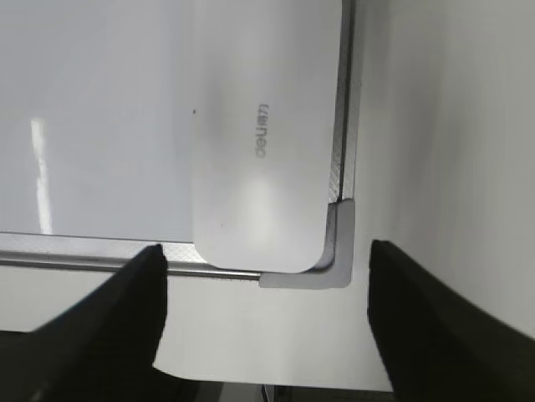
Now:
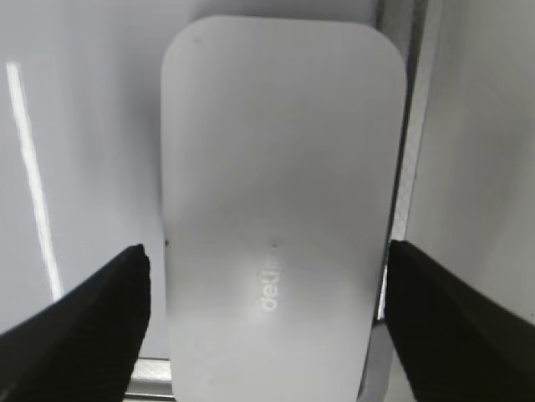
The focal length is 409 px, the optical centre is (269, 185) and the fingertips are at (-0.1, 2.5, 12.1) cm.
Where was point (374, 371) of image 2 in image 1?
[342, 241]
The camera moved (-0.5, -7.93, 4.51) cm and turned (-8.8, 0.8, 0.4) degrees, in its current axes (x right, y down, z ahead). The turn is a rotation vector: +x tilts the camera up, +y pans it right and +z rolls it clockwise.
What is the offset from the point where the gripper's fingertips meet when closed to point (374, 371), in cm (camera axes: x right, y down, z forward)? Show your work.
Match in image 1: (342, 241)
Lens distortion: small
With the camera's turn undone = (342, 241) rotated by (8.8, -0.8, -0.4) degrees = (336, 177)
Shift in y = 177 - 371 = -194 px
Pixels from centre = 177 - 185 = -8 px
Depth = (focal length * move down - pixels from centre * move ahead) / shift = (409 * (-7.93) - (-8) * 4.51) / (-194) = (-3243.37 - (-36.08)) / (-194) = -3207.29 / (-194) = 16.5 cm
Right of the camera = (x - centre x) * depth / focal length = (374 - 269) * 16.5 / 409 = 4.2 cm
Down from the camera = (y - centre y) * depth / focal length = (371 - 185) * 16.5 / 409 = 7.5 cm
Offset = (right, down, depth) - fingertips = (4.2, 7.5, 16.5) - (-0.1, 2.5, 12.1) = (4.3, 5.0, 4.4) cm
Between the fingers? no
